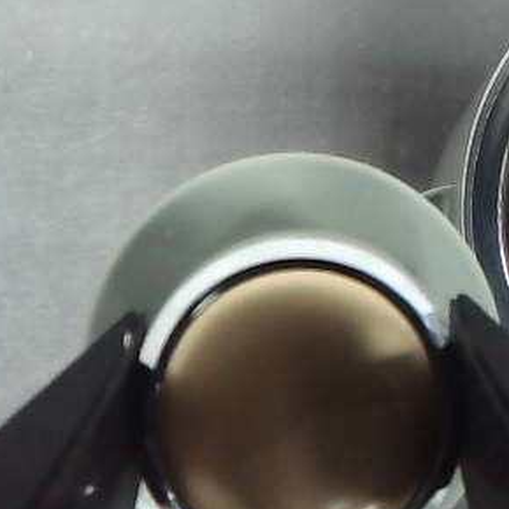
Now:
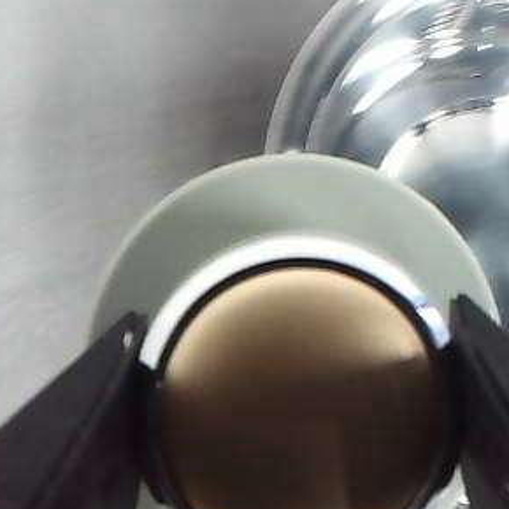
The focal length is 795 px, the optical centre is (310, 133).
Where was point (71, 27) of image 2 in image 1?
[256, 3]
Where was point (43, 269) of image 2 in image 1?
hidden
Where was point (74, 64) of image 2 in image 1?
[256, 39]
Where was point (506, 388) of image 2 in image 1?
on the gripper
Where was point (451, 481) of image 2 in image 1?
on the gripper
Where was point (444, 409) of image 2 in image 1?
on the gripper
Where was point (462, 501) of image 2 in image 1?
on the gripper
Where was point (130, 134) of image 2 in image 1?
[304, 113]
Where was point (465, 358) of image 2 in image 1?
on the gripper
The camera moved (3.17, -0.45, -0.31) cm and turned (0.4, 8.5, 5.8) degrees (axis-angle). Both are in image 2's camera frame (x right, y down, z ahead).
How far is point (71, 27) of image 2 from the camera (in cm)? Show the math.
Same point in image 1: (256, 3)
Lens distortion: small
Without the rotation = (256, 3) rotated by (-0.4, -8.5, -5.8) degrees = (123, 18)
Parallax in x = 123 - 71 = 52 px
Pixels from centre = 123 - 310 = -187 px
Depth = (focal length * move right - pixels from centre * move ahead) / parallax = (795 * 3.17 - (-187) * (-0.31)) / 52 = (2520.15 - 57.97) / 52 = 2462.18 / 52 = 47.3 cm
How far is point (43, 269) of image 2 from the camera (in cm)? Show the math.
Same point in image 1: hidden, so can't triangulate
Estimated depth ≈ 44.1 cm
